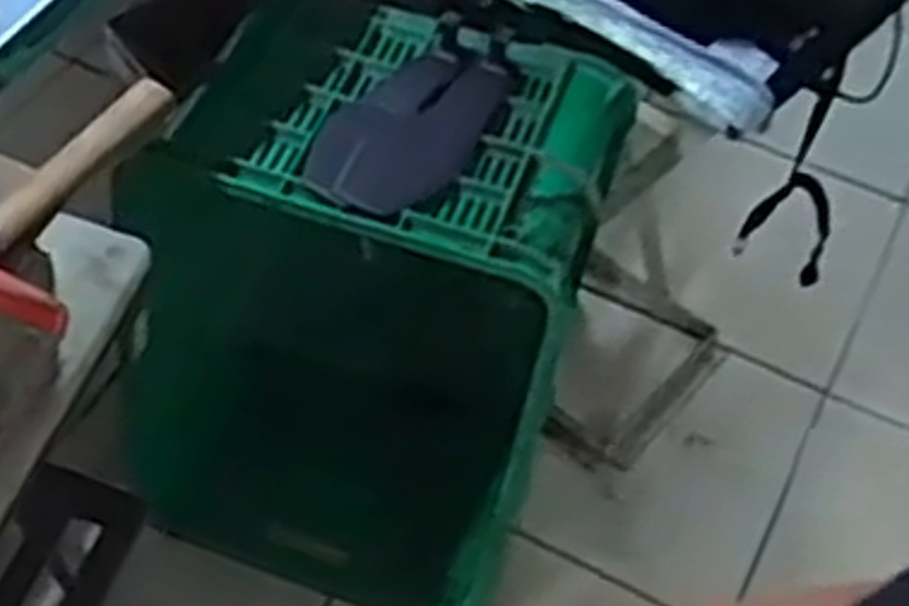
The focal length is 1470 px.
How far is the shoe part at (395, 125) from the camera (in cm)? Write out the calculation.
Edge pixels: (449, 54), (352, 212)
Actual size ≈ 16.8 cm
Apparent size = √((449 - 352)² + (212 - 54)²) = 185 px
Depth = focal length · actual size / apparent size = 1470 · 16.8 / 185 = 133.5 cm
